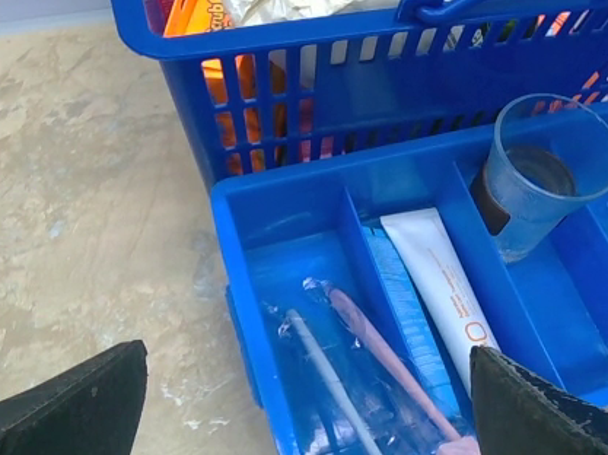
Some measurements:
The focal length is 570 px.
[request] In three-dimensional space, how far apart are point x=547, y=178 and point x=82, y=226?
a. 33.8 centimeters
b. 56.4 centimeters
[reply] a
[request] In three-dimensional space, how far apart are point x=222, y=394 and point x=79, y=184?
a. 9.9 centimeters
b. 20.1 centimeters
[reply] b
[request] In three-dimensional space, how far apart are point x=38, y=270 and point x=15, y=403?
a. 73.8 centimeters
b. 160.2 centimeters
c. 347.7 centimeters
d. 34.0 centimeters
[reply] d
